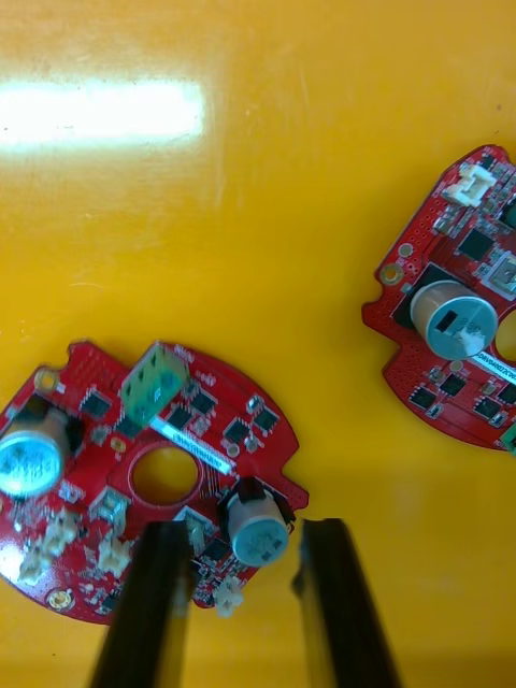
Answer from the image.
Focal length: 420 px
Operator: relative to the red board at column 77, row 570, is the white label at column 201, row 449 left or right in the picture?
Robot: right
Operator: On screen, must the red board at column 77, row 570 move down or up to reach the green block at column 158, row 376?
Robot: up
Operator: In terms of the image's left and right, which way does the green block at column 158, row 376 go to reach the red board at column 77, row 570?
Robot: left
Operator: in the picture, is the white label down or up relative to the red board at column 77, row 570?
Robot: up
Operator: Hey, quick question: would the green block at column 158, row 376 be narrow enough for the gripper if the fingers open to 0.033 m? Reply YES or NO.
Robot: YES.
